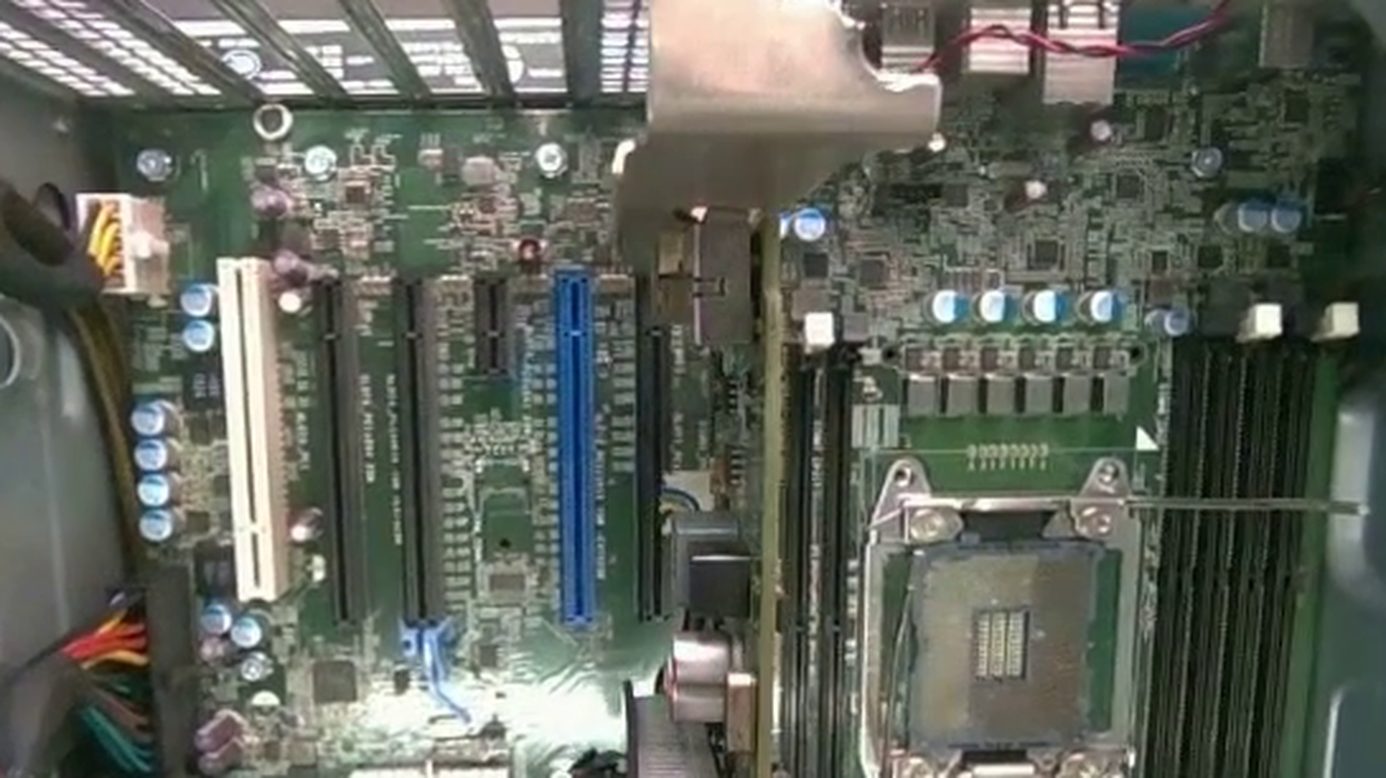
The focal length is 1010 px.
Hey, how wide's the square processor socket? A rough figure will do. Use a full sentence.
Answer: The breadth of the square processor socket is about 5 centimetres.
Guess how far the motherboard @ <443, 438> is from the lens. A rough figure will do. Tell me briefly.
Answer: The camera depth at the motherboard @ <443, 438> is 26 centimetres.
